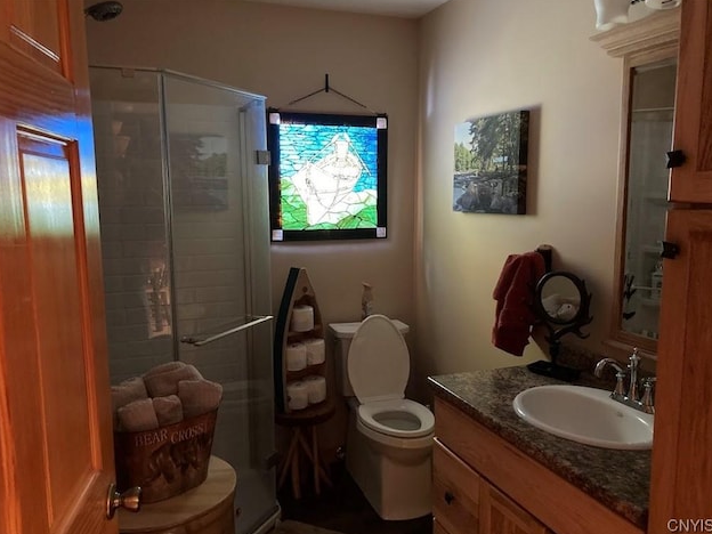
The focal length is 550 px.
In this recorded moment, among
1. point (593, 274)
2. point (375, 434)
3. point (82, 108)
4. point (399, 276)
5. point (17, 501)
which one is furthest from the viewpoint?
point (399, 276)

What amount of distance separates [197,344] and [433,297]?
1385mm

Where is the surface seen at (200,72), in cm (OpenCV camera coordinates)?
(-81, -101, 283)

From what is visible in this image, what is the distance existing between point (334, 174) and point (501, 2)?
3.96 ft

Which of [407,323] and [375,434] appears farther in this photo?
[407,323]

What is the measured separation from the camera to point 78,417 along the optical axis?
90 centimetres

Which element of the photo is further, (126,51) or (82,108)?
(126,51)

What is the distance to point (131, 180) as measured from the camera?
2.27m

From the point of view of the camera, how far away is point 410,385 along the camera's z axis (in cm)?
343

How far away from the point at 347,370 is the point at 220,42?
1843 mm

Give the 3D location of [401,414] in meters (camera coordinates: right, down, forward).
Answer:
(0.24, 0.78, 2.89)

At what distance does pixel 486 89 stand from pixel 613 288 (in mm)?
1160

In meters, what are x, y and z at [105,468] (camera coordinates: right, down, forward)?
(-0.48, 0.39, 1.05)

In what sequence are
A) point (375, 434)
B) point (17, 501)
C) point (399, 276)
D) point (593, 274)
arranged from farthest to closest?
point (399, 276) > point (375, 434) > point (593, 274) > point (17, 501)

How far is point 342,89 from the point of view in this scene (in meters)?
3.09

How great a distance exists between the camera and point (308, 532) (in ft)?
8.73

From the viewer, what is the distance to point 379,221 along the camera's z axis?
325 cm

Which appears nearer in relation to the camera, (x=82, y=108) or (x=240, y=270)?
(x=82, y=108)

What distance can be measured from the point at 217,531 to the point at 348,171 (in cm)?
202

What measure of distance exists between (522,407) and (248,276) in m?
1.48

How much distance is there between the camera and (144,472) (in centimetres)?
161

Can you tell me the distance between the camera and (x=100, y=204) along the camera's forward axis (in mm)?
2287

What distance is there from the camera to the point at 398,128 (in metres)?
3.24
